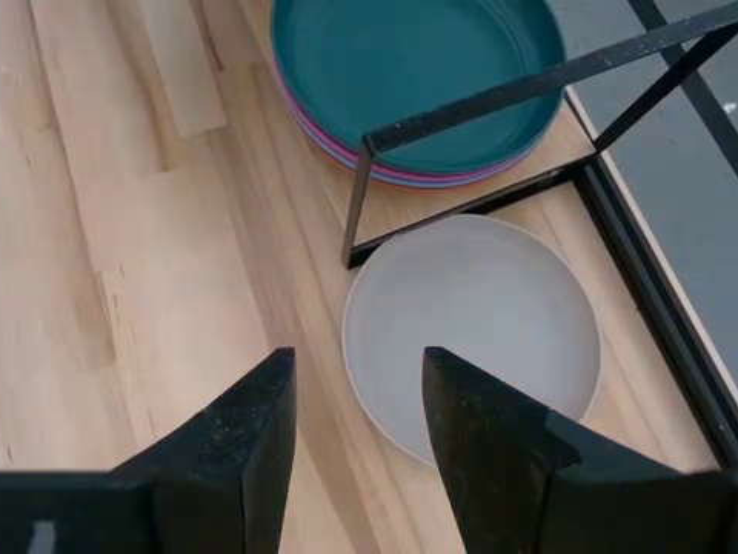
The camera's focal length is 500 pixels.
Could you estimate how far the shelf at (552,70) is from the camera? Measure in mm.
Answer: 238 mm
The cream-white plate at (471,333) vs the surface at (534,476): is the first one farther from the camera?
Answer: yes
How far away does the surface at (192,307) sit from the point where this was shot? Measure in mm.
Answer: 364 mm
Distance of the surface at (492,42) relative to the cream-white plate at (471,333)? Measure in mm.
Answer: 210 mm
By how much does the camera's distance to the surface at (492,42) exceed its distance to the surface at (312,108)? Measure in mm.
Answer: 57 mm
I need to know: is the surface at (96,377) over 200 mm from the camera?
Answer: yes
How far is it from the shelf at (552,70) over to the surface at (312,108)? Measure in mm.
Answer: 138 mm
